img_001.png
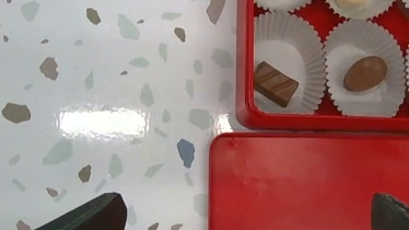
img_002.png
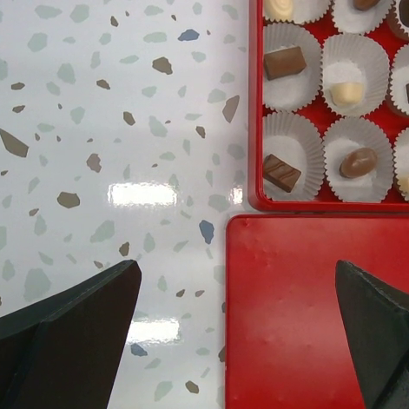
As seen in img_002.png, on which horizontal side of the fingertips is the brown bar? Right.
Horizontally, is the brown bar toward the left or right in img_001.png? Right.
